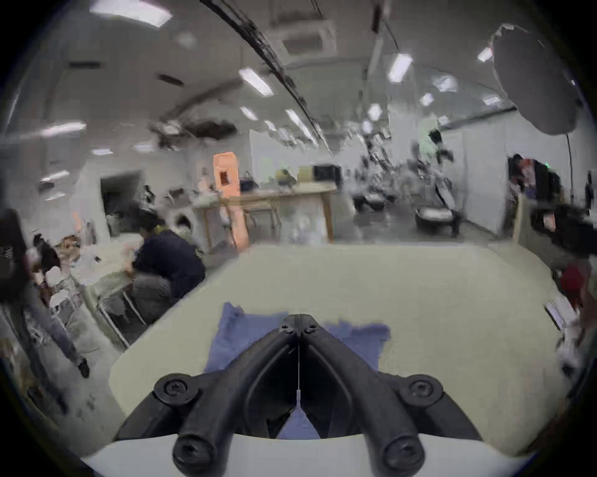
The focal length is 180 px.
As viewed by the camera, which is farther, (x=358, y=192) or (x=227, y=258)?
(x=358, y=192)

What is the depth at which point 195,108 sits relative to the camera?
531.5 centimetres

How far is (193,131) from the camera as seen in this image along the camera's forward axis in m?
4.83

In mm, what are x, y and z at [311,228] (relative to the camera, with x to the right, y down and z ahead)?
(224, -187, 2978)

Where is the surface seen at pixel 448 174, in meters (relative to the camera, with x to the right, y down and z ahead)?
(1.978, -0.847, 1.674)

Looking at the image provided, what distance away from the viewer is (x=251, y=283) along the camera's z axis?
0.73 meters

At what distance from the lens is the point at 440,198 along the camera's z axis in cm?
200.6

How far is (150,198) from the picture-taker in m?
4.04

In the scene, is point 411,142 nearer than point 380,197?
No

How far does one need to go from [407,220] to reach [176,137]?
805.0 centimetres

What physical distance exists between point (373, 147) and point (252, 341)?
4.00 m

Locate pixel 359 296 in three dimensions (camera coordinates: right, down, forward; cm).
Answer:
(21.5, 20.2, 58.1)

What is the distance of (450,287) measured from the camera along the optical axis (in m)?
0.50

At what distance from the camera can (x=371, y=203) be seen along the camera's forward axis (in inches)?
134.46

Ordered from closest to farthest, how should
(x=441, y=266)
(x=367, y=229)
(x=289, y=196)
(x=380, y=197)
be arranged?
(x=441, y=266) < (x=289, y=196) < (x=367, y=229) < (x=380, y=197)

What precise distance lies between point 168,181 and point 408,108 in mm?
8935

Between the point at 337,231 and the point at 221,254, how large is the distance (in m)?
1.74

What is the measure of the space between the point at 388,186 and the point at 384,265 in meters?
4.53

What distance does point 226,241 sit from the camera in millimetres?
2782

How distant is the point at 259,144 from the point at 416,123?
6.00m

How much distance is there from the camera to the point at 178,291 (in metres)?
0.97

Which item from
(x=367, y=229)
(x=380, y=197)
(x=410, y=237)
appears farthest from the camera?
(x=380, y=197)

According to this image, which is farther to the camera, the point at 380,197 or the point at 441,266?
the point at 380,197
